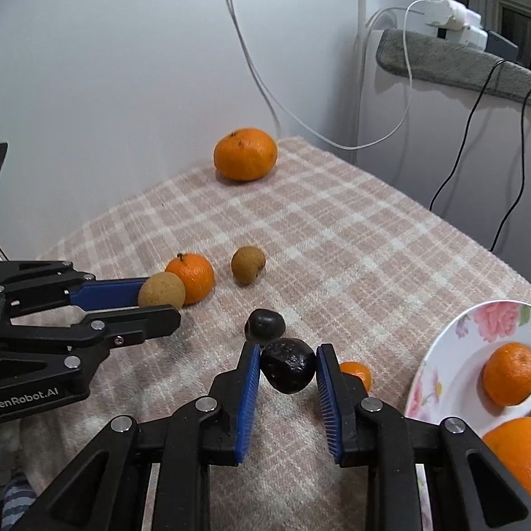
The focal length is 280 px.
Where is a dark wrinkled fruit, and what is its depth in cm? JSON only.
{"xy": [286, 359], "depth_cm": 11.2}
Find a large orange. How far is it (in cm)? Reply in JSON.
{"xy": [246, 154], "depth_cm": 27.2}
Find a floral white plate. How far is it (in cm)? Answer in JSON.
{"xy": [445, 386], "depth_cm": 12.6}
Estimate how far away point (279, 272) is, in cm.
21.2
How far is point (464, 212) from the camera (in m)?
0.383
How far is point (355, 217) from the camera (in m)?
0.251
